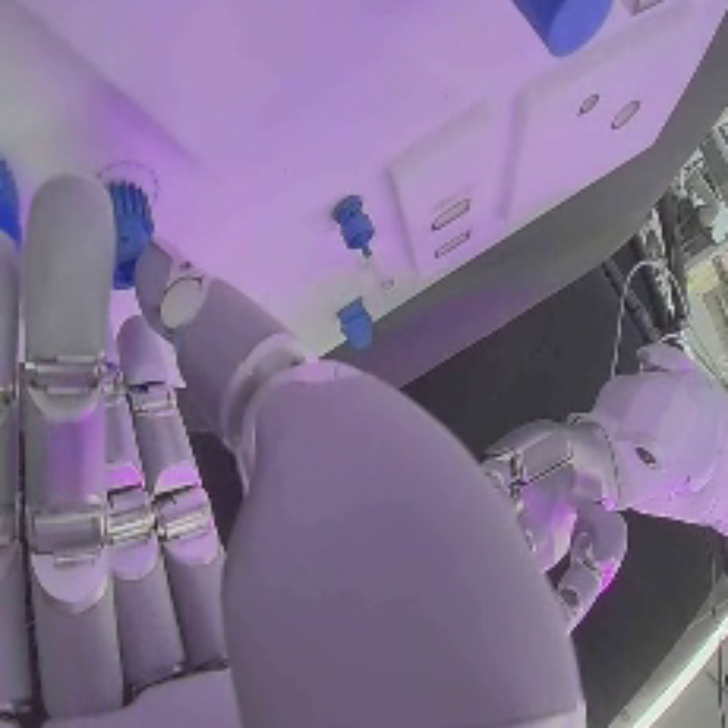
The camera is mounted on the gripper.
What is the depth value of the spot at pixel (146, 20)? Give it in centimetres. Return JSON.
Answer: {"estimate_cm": 6.8}
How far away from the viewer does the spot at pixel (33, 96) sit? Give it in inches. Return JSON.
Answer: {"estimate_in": 2.8}
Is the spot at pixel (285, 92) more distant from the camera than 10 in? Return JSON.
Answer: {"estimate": false}
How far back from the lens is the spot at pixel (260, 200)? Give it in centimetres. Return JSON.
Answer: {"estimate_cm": 15.2}
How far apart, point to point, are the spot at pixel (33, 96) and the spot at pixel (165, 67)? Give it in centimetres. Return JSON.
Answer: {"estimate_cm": 3.2}
